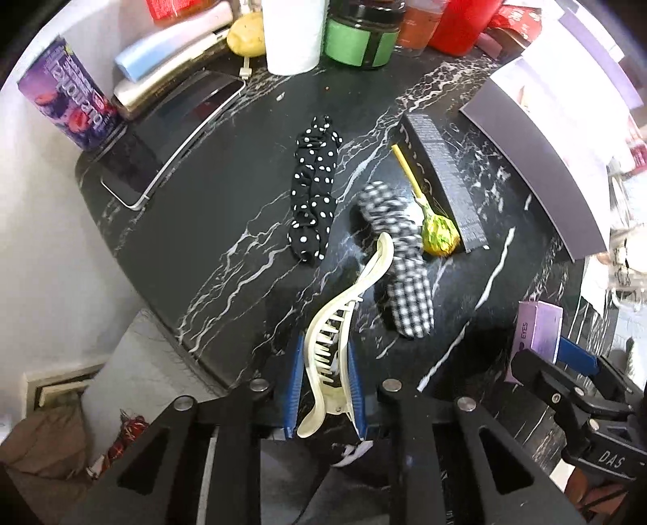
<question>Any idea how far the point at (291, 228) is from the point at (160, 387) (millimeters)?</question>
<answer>Roughly 468 mm.</answer>
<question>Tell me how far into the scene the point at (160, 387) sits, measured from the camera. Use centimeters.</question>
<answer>Somewhere near 38.0 cm.</answer>
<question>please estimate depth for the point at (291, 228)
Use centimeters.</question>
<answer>13.3 cm, roughly.</answer>
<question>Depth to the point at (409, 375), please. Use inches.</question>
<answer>5.8 in from the camera.</answer>
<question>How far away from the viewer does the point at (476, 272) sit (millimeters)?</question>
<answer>163 mm, roughly.</answer>
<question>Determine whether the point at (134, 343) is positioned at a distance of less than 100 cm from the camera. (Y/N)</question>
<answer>Y</answer>
